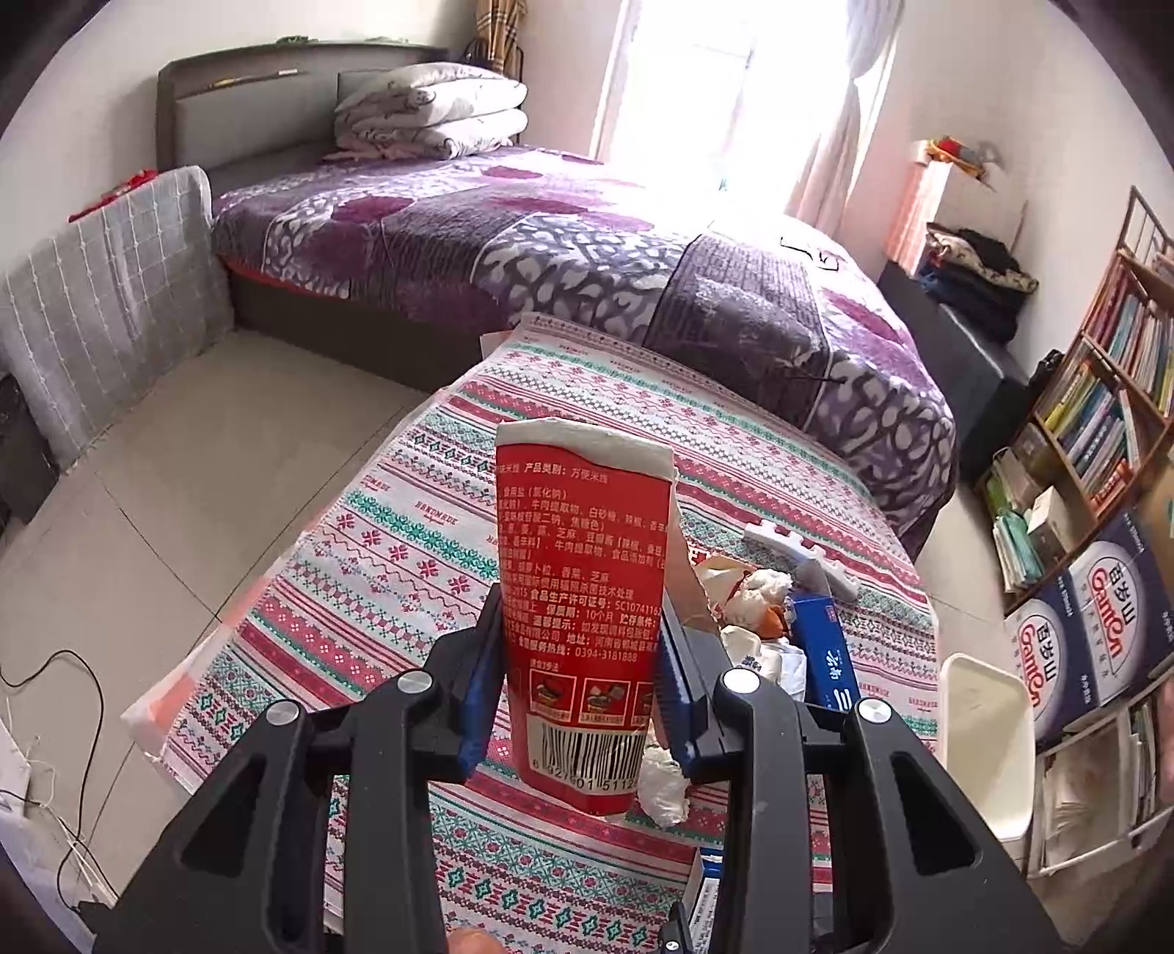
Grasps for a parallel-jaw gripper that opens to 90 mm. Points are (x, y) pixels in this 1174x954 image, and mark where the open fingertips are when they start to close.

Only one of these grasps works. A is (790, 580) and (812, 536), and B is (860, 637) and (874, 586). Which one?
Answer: A

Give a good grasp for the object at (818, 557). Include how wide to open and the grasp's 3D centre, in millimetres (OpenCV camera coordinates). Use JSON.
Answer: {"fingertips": [[806, 585], [807, 539]], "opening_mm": 59, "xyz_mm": [223, 73, 398]}

